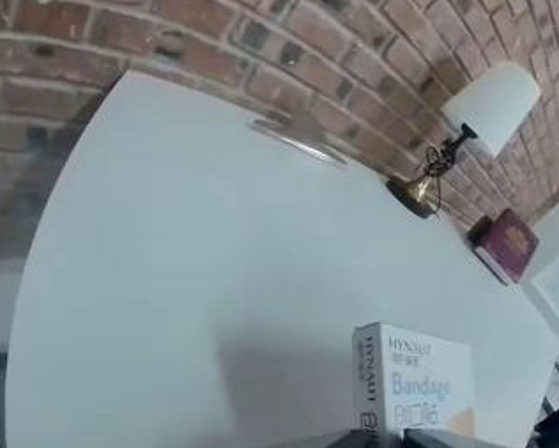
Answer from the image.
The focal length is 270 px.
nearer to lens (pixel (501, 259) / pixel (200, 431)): pixel (200, 431)
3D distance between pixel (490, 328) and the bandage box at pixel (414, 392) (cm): 37.1
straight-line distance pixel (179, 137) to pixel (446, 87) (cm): 55.5
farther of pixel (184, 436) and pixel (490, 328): pixel (490, 328)
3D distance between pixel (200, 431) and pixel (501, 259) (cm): 79.1
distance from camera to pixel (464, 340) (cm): 25.1
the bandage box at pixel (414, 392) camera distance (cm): 8.9
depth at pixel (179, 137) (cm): 30.5
